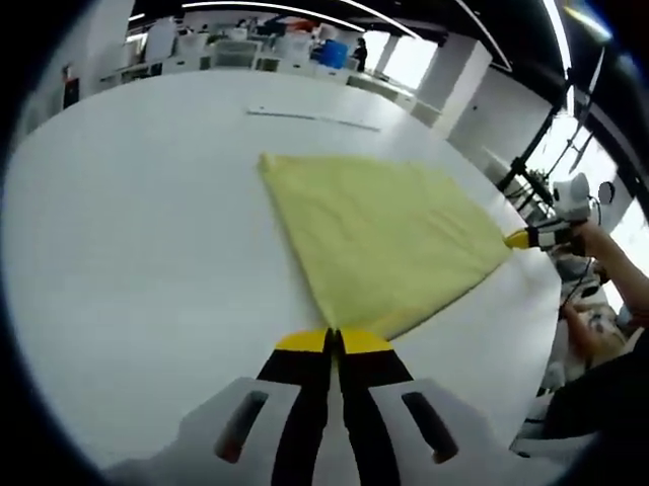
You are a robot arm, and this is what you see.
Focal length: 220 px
is point <234, 362> nearer to camera compared to point <313, 105>
Yep
What's the straight distance from point <490, 272> over to the yellow garment at <385, 233> (mm)? Not visible? Then just say null.
165
